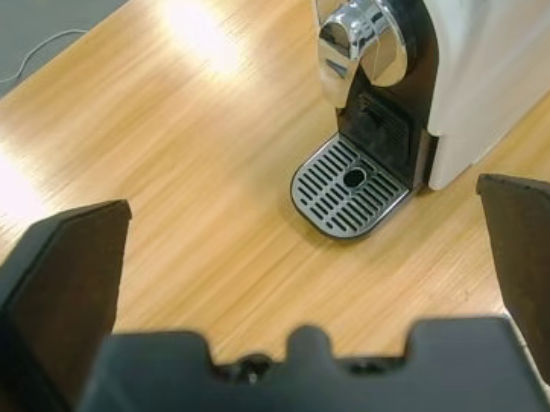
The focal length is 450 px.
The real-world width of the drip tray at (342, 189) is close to 8.1 cm.
